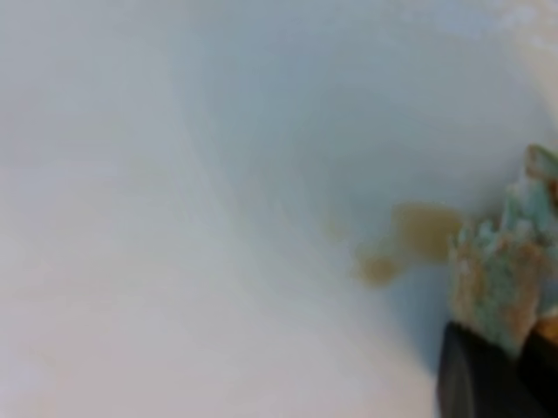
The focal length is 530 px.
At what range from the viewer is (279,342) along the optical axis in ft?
0.40

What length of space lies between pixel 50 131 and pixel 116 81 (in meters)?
0.02

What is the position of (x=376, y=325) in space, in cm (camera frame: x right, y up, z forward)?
(2.5, -2.3, 12.3)

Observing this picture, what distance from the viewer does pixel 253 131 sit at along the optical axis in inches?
4.54

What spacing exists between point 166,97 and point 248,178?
0.02 metres

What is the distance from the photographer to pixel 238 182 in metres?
0.12

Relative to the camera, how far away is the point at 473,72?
0.396ft

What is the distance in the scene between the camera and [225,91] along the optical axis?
4.48 inches

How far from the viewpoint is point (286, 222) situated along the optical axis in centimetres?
11.8

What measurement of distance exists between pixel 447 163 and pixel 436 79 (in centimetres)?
1.9

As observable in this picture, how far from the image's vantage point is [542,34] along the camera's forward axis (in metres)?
0.12

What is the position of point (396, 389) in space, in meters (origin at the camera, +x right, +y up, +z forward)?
(0.030, -0.039, 0.125)

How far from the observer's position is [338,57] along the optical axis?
116 millimetres

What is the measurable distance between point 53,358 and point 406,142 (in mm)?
91

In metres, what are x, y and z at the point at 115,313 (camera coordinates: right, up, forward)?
(-0.033, -0.019, 0.115)

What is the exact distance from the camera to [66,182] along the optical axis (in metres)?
0.11

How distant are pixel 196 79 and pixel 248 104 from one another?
0.01m

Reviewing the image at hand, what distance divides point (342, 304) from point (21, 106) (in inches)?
3.17
